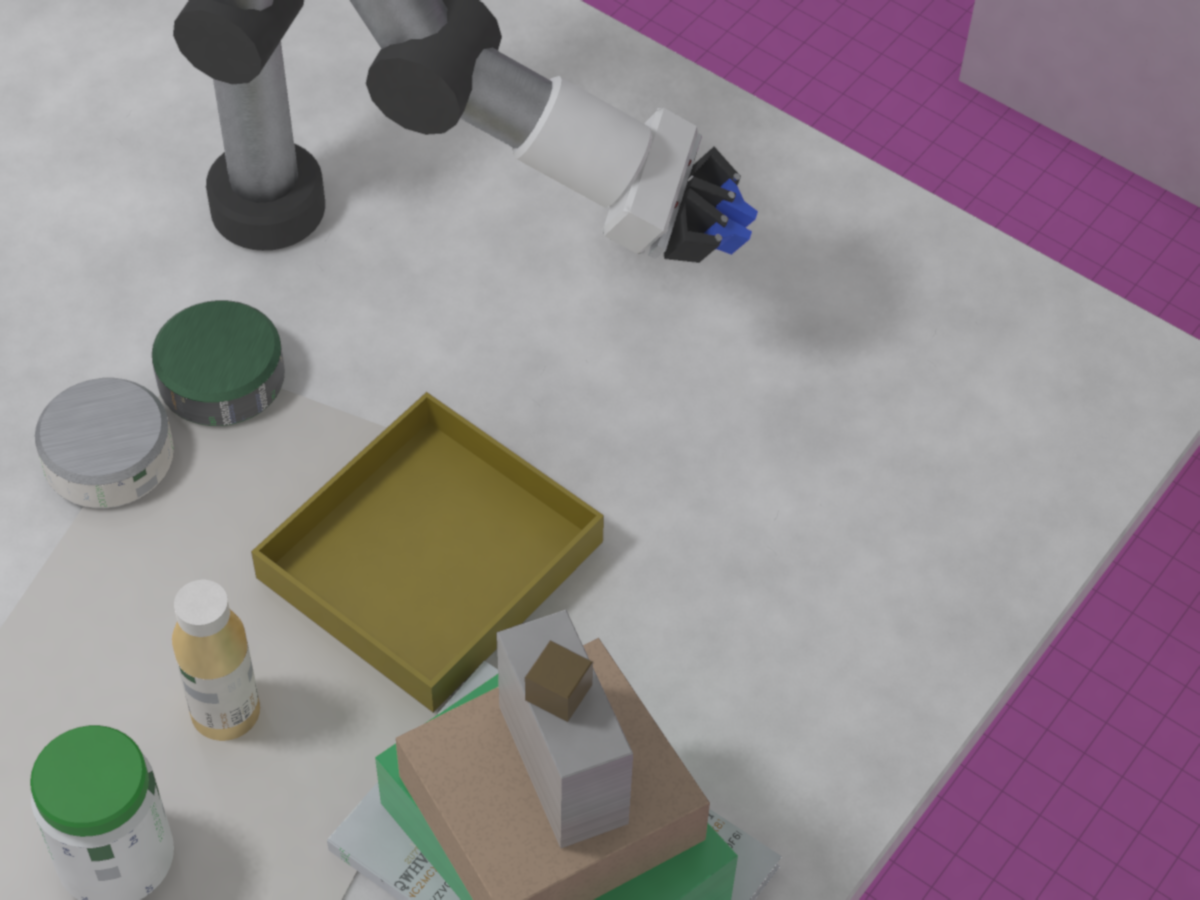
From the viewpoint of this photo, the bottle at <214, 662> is 133 cm away.
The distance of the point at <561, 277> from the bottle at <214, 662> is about 42 cm.
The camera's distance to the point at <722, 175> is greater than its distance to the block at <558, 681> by 31 cm.
